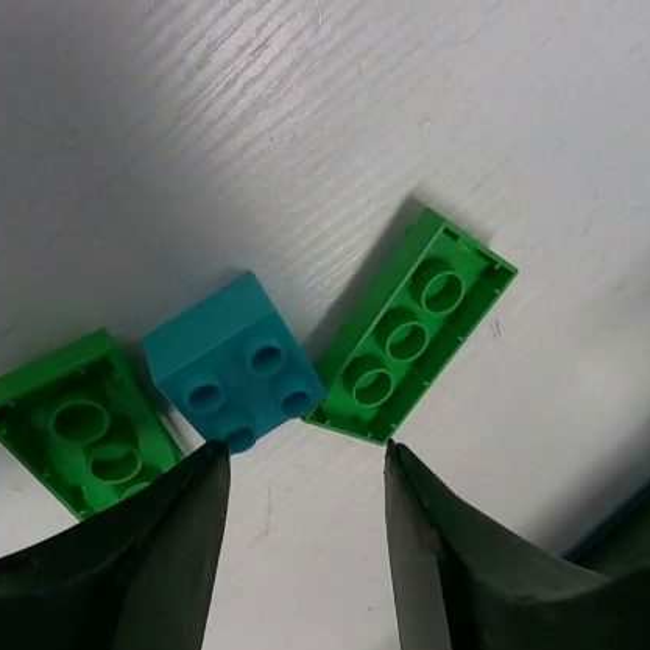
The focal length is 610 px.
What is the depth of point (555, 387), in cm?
22.1
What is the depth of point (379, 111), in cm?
13.5
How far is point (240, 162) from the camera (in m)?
0.130
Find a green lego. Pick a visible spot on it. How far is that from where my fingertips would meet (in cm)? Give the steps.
Where the fingertips would meet: pixel (305, 451), depth ≈ 14.9 cm
Green lego: pixel (72, 413), depth ≈ 14.2 cm
Forward = object depth − fingertip depth = 14.2 − 14.9 = -0.7 cm
Right of the fingertips ≈ -5.4 cm
Down from the fingertips ≈ -0.9 cm
Distance = √(forward² + right² + down²) = √((-0.7)² + (-5.4)² + (-0.9)²) = 5.5 cm
